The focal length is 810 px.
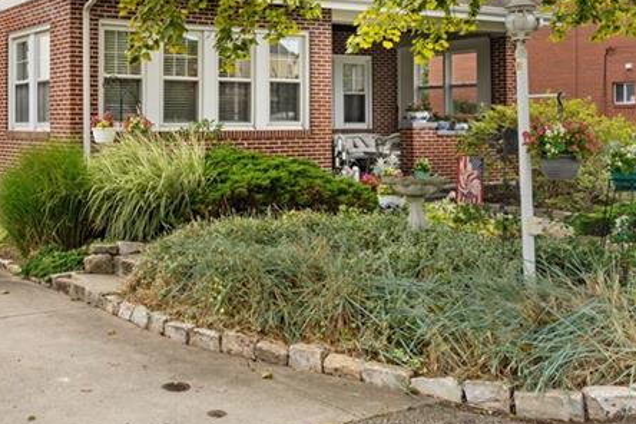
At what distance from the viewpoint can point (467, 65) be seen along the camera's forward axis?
30.6 metres

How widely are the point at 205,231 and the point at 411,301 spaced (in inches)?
100

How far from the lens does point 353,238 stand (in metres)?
7.32

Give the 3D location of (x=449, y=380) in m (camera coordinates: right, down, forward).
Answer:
(0.71, 0.94, 5.03)

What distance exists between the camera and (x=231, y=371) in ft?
17.9

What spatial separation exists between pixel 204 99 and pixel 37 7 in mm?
2803

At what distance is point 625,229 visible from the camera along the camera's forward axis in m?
7.73

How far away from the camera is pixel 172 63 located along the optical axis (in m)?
11.6

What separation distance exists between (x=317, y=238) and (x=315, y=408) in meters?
2.46

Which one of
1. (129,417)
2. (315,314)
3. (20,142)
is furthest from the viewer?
(20,142)

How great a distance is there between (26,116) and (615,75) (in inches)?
962

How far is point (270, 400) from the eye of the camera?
4882 mm

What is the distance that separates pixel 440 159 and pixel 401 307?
10.2m

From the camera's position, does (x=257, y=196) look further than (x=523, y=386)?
Yes

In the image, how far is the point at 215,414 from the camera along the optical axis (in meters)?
4.60

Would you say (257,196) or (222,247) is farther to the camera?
(257,196)

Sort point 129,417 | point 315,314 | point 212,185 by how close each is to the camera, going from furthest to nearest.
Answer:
point 212,185, point 315,314, point 129,417

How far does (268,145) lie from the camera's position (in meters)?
12.6

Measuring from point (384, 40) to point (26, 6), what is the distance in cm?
548

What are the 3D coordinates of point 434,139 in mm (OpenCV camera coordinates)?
(2066, -1353, 15405)

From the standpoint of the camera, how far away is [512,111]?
13826 mm

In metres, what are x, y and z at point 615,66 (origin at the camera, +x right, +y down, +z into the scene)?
(10.35, -5.30, 30.95)

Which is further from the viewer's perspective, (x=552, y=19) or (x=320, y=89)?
(x=320, y=89)
